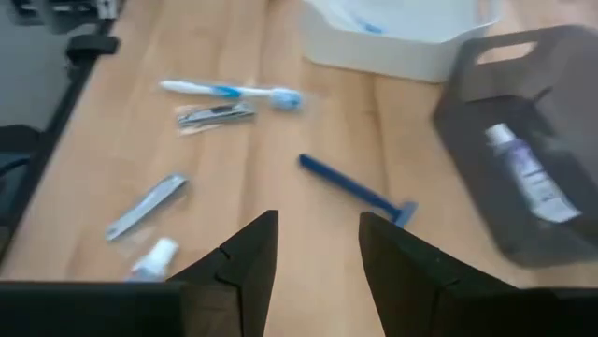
[INFO] the blue razor at 358,191 z-depth: 270 mm
[INFO] Euclidean the blue razor at 358,191–point 305,65: 176 mm
[INFO] the white tube at 525,175 observed depth: 272 mm
[INFO] camera-to-point 387,127 distance: 320 mm
[INFO] point 93,157 camera depth: 301 mm
[INFO] point 61,257 camera range: 255 mm
